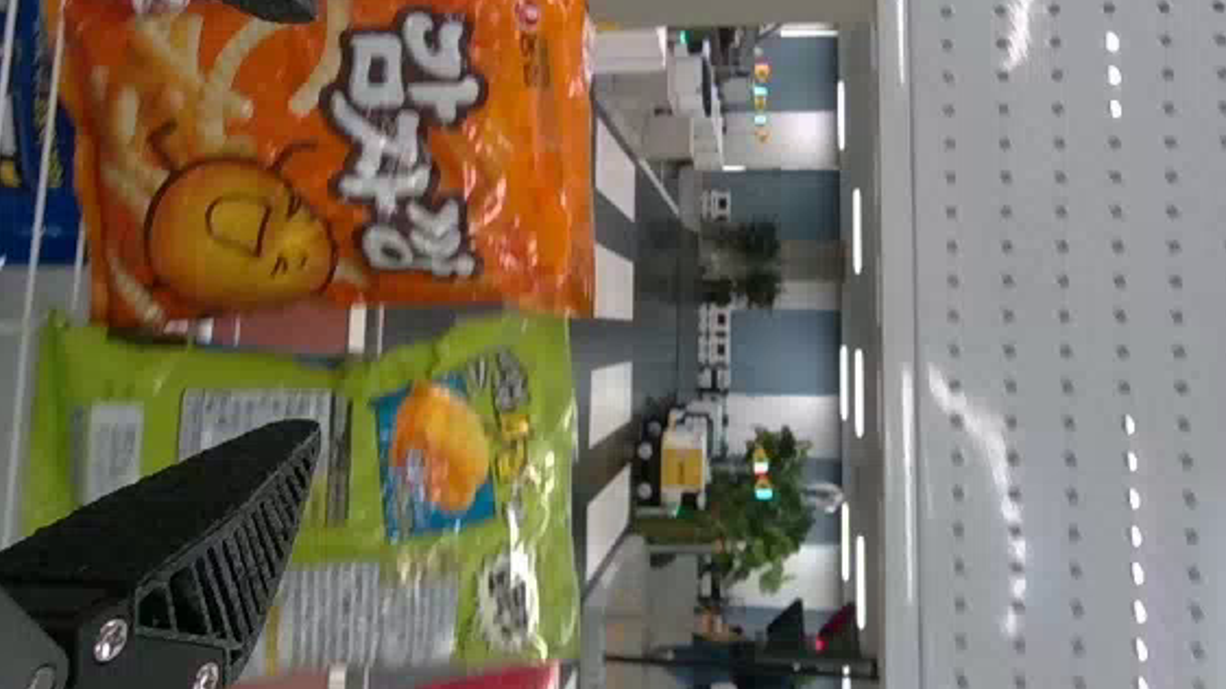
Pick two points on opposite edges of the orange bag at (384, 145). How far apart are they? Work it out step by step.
Actual size ≈ 22.2 cm
Edges: (76, 153), (589, 140)
Size in the image = √((589 − 76)² + (153 − 140)²) = 513 px
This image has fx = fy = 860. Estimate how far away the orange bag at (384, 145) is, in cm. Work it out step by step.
Distance = focal length × actual size / size in the image = 860 × 22.2 / 513 = 37.2 cm
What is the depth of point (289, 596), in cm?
34.5
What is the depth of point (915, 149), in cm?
40.3
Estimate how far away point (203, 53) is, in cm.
35.0
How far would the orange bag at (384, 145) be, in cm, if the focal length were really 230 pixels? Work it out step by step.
Distance = focal length × actual size / size in the image = 230 × 22.2 / 513 = 10.0 cm
